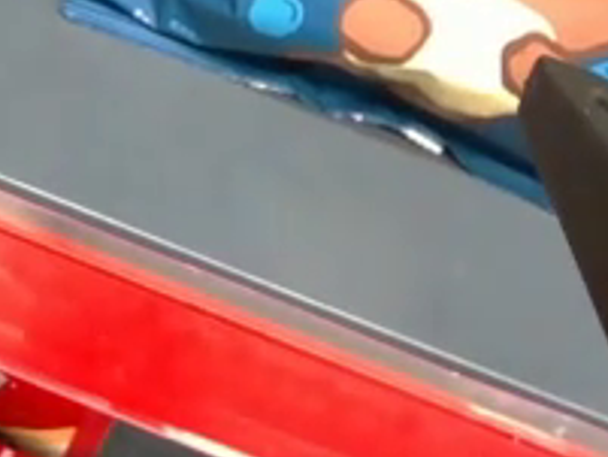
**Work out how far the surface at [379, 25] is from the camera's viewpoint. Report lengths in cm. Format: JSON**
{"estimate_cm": 29.7}

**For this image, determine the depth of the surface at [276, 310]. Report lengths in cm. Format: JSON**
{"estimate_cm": 26.9}

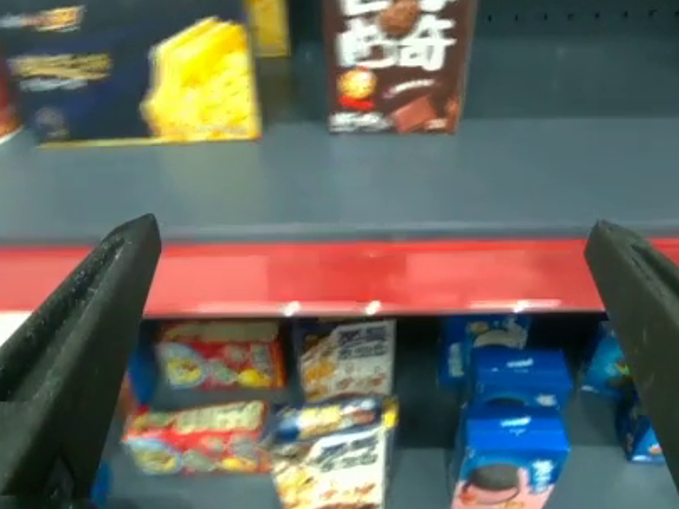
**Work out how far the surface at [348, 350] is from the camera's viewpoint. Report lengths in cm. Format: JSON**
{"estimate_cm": 62.2}

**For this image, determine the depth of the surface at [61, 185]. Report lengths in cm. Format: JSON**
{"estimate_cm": 35.1}

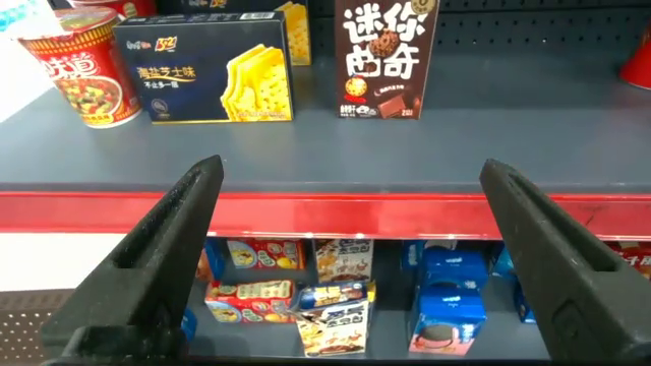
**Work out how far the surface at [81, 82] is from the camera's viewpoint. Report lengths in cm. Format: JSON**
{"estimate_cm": 32.8}

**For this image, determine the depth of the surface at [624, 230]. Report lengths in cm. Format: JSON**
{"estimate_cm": 28.0}

